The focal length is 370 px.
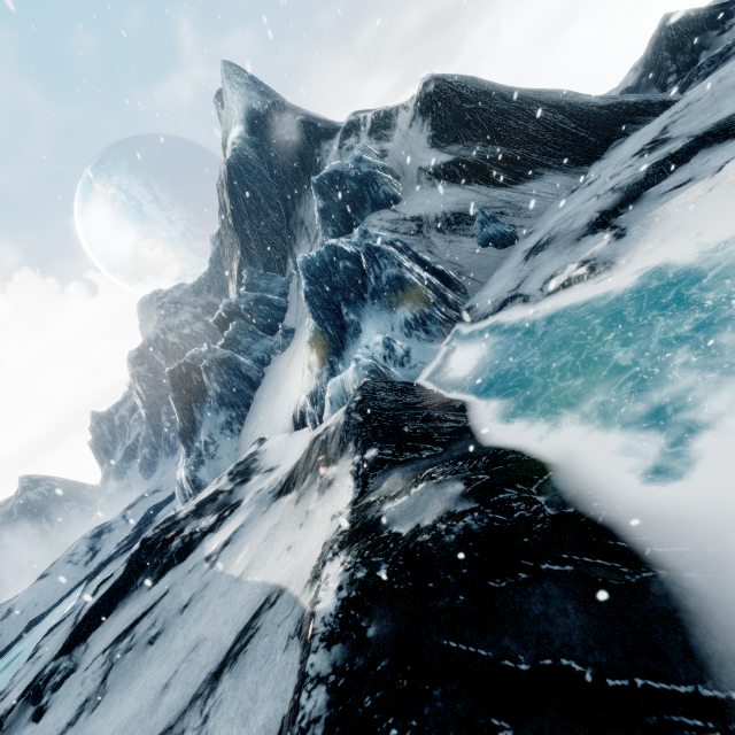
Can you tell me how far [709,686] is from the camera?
6.61ft

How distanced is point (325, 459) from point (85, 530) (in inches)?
3344

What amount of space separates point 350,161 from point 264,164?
19.8m

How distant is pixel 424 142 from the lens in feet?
73.0

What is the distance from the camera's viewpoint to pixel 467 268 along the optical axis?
51.7 feet

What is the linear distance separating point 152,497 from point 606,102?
4985cm

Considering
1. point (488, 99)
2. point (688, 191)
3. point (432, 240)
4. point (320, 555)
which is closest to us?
point (320, 555)

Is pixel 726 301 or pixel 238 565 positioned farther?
pixel 238 565

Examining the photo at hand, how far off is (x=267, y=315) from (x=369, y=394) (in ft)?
77.8

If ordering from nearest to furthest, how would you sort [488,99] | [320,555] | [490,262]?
1. [320,555]
2. [490,262]
3. [488,99]

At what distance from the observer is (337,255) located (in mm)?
16750

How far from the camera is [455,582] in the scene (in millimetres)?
3146

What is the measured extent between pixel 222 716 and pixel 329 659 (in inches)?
61.9

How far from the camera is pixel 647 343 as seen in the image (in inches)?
211

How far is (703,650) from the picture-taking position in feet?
7.07

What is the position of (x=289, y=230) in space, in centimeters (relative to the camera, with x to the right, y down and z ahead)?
(-732, -1295, 3469)

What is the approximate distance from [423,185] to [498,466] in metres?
19.8

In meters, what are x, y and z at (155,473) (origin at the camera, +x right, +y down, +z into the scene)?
(-35.98, 18.04, 62.41)

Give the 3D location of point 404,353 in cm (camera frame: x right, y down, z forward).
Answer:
(122, -47, 1204)

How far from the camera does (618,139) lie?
18281 millimetres

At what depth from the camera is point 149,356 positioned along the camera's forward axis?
67062mm

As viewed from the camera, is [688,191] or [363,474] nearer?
[363,474]
